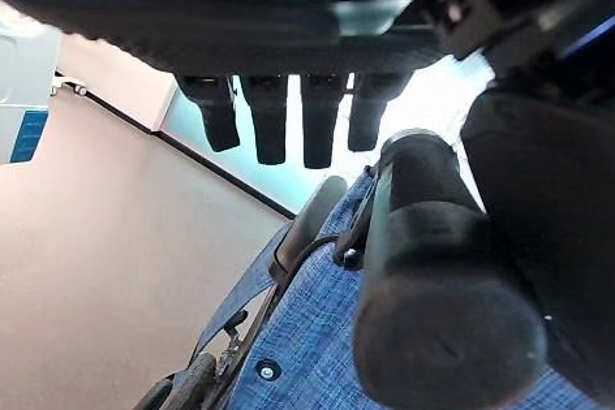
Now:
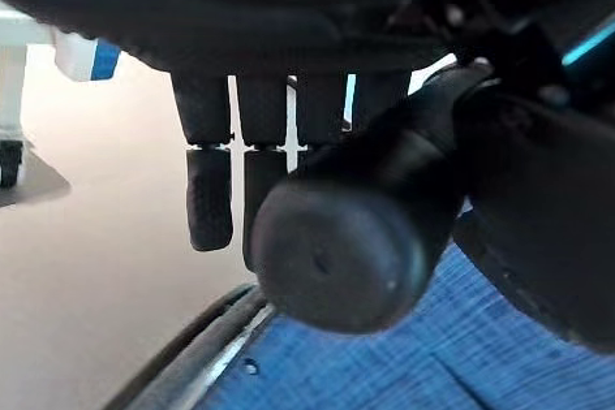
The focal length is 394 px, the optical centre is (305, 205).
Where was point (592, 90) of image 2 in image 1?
on the gripper
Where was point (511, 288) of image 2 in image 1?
on the gripper
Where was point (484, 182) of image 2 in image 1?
on the gripper
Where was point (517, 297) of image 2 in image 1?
on the gripper
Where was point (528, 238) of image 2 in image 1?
on the gripper
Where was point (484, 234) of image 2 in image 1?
on the gripper
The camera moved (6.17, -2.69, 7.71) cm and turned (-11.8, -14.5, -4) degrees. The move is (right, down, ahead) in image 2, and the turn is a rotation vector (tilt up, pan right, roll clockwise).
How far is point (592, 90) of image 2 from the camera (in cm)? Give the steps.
In image 1: it moves with the camera, so can't triangulate
Depth by eye: about 4.8 cm
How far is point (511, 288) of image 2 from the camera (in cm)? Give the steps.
In image 1: it moves with the camera, so can't triangulate
Depth by eye: about 7.7 cm
